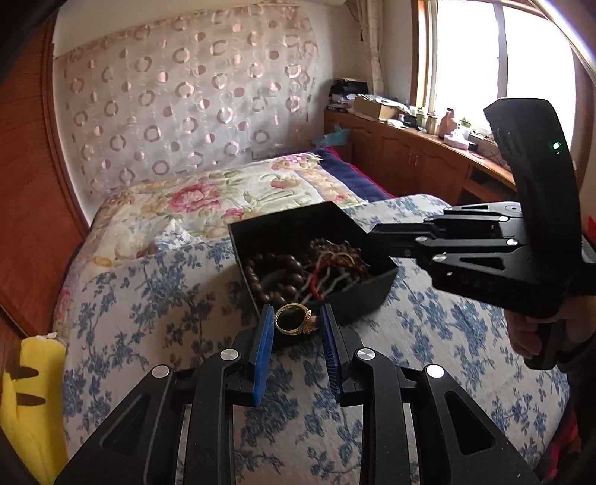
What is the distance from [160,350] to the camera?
0.598 ft

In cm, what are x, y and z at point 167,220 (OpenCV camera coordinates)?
(-55.8, -14.4, 86.0)

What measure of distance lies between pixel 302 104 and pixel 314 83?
264 mm

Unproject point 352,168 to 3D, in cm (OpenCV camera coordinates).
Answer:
(32.0, -50.1, 124.7)

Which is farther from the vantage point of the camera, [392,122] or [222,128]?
[222,128]

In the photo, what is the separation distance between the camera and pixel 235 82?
1.465 metres

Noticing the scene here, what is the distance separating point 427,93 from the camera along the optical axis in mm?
1366

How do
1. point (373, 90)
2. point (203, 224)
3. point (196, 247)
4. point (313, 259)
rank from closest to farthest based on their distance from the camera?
point (313, 259) < point (196, 247) < point (203, 224) < point (373, 90)

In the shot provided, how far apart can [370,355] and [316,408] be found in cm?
11.5

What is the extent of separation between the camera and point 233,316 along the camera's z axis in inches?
8.58

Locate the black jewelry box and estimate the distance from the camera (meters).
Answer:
(367, 290), 0.184 meters

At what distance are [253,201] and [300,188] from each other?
0.232 metres

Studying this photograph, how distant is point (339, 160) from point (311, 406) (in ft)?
4.480

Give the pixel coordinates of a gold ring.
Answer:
(293, 320)

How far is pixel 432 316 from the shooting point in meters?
0.212

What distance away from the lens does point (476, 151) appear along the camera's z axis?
109.9cm

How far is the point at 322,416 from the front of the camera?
14.6 cm

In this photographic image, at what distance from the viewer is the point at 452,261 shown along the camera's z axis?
4.00 inches

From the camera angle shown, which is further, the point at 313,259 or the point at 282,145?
the point at 282,145
